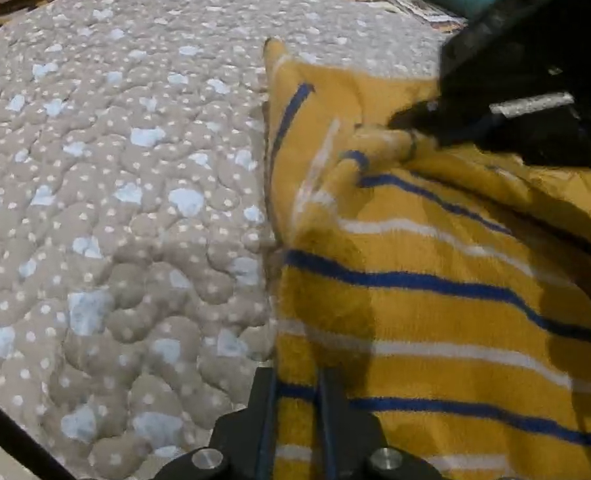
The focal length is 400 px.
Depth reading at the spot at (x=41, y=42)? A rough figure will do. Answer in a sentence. In this image, the depth of the spot at (x=41, y=42) is roughly 226 mm.
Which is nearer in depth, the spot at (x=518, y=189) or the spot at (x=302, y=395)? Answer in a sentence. Looking at the spot at (x=518, y=189) and the spot at (x=302, y=395), the camera sits closer to the spot at (x=302, y=395).
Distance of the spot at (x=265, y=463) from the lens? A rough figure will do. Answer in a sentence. From the lens, the spot at (x=265, y=463) is about 75 mm away.
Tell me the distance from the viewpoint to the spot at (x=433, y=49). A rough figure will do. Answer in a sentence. Seen from the camera, the spot at (x=433, y=49) lies at a depth of 419 mm.
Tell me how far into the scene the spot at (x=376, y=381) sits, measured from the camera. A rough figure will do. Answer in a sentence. The estimated depth of the spot at (x=376, y=381) from the camera is 123 mm.
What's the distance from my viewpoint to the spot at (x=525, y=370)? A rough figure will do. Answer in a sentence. The distance between the camera and the spot at (x=525, y=370) comes out to 130 mm.
